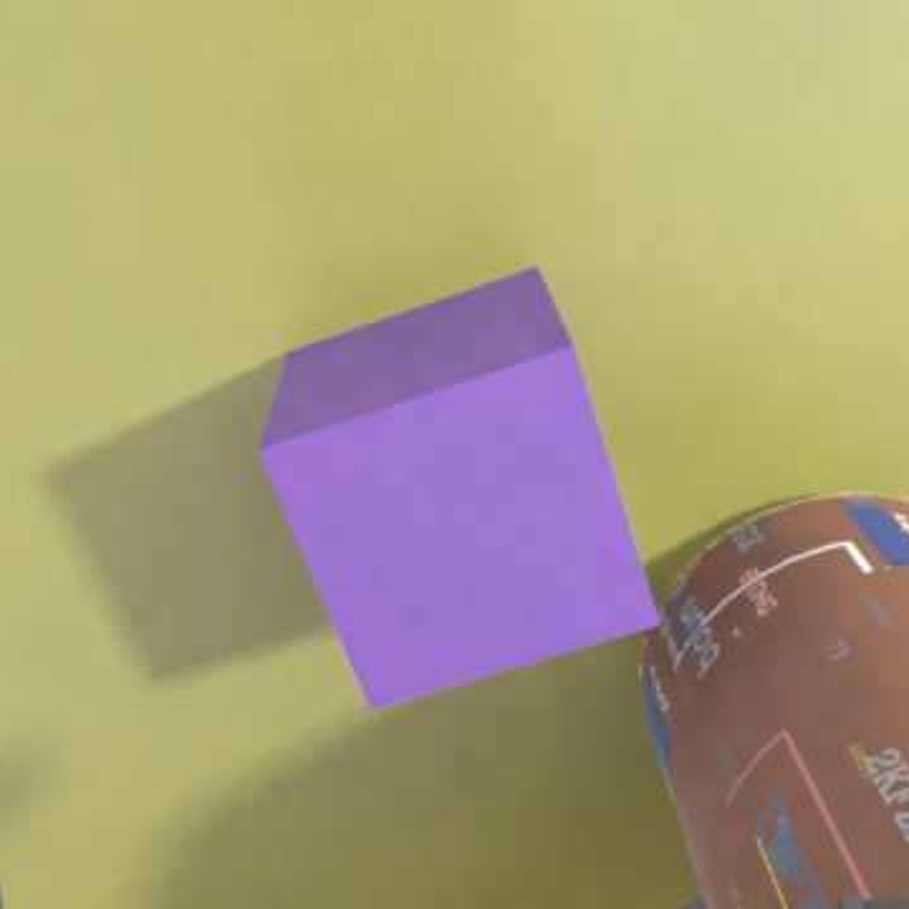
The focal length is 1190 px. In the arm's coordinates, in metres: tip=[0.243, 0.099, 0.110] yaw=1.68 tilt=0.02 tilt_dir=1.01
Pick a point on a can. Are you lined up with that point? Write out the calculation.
Can: pixel (905, 725)
Spot straight below the gripper: (409, 558)
Error right in the picture ≈ 0.066 m
Error up in the picture ≈ -0.012 m
Picture right, in the arm's axes = (cos(yaw), sin(yaw)) = (cos(1.68), sin(1.68)) = (-0.109, 0.994)
Picture up, in the arm's axes = (-sin(yaw), cos(yaw)) = (-0.994, -0.109)
Move = error right × picture right + error up × picture up = 0.066 × (-0.109, 0.994) + (-0.012) × (-0.994, -0.109) = (0.005, 0.067) m
Target = tip + move = (0.243, 0.099) + (0.005, 0.067) = (0.248, 0.166) m
Length of the move = √(0.005² + 0.067²) = 0.067 m
Lined up (within 0.02 m)? 0.067 ≥ 0.02, so no
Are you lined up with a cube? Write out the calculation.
Cube: pixel (455, 491)
Spot straight below the gripper: (409, 558)
Error right in the picture ≈ 0.007 m
Error up in the picture ≈ 0.011 m
Picture right, in the arm's axes = (cos(yaw), sin(yaw)) = (cos(1.68), sin(1.68)) = (-0.109, 0.994)
Picture up, in the arm's axes = (-sin(yaw), cos(yaw)) = (-0.994, -0.109)
Move = error right × picture right + error up × picture up = 0.007 × (-0.109, 0.994) + 0.011 × (-0.994, -0.109) = (-0.012, 0.006) m
Target = tip + move = (0.243, 0.099) + (-0.012, 0.006) = (0.231, 0.105) m
Length of the move = √((-0.012)² + 0.006²) = 0.013 m
Lined up (within 0.02 m)? 0.013 < 0.02, so yes
